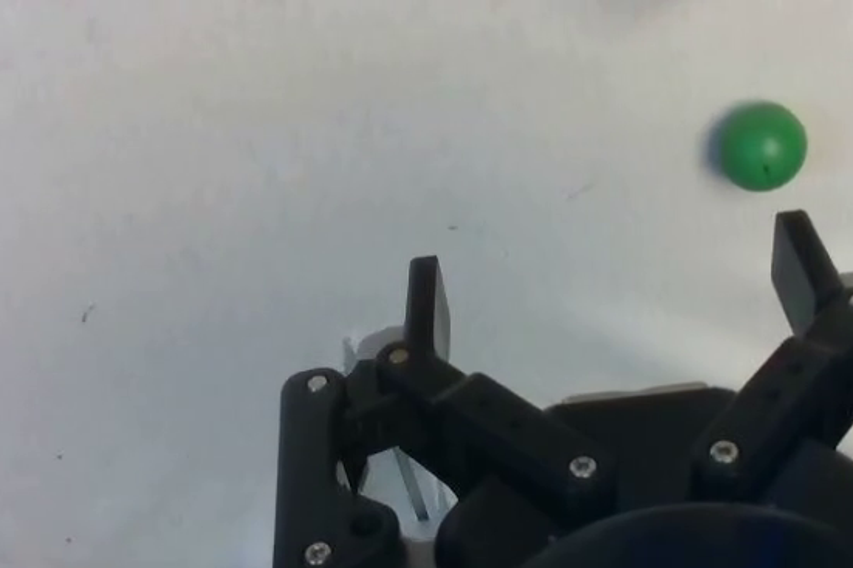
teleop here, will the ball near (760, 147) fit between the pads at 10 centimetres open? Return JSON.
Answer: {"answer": true}
